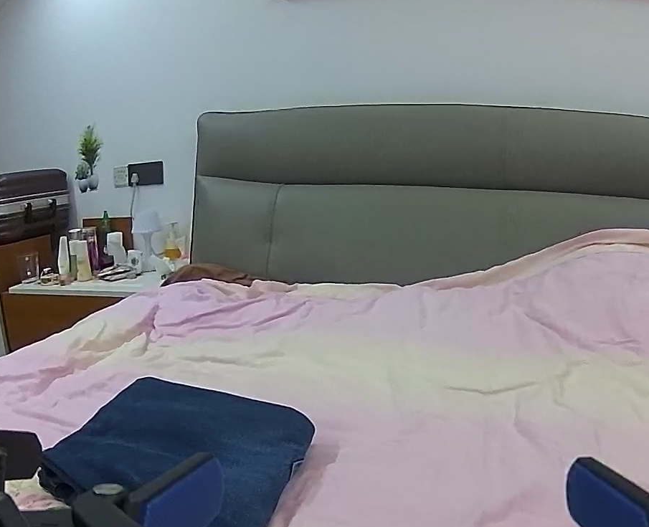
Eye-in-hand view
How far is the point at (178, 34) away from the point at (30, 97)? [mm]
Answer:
about 881 millimeters
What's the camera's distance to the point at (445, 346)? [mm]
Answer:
about 913 millimeters
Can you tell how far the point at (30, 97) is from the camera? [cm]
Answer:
about 215.4 centimeters
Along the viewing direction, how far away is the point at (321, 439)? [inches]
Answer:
about 25.6 inches
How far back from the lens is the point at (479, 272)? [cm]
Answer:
about 133.7 centimeters
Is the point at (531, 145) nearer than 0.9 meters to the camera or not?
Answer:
no
